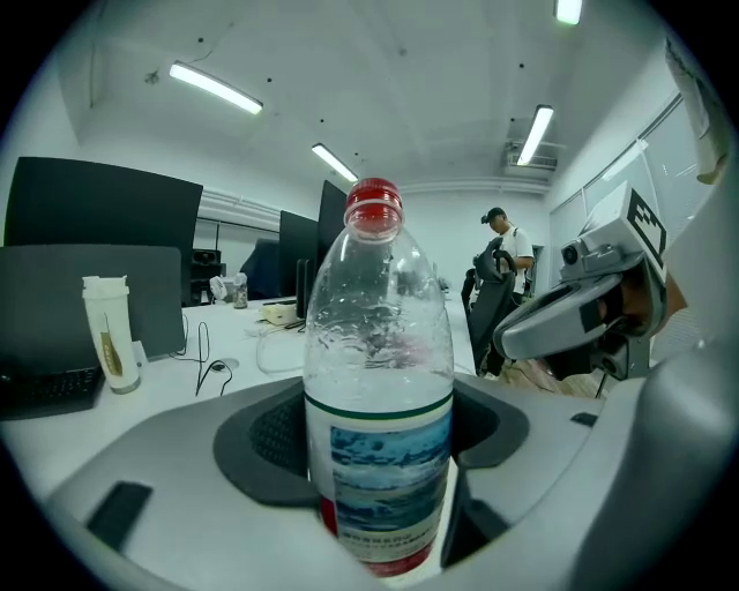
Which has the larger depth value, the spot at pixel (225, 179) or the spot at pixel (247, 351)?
The spot at pixel (225, 179).

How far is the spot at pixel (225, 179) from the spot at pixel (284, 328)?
Around 3.3 m.

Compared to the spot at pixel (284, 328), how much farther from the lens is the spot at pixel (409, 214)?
Around 3.2 m.

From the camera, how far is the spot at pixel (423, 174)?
Around 3.6 m.

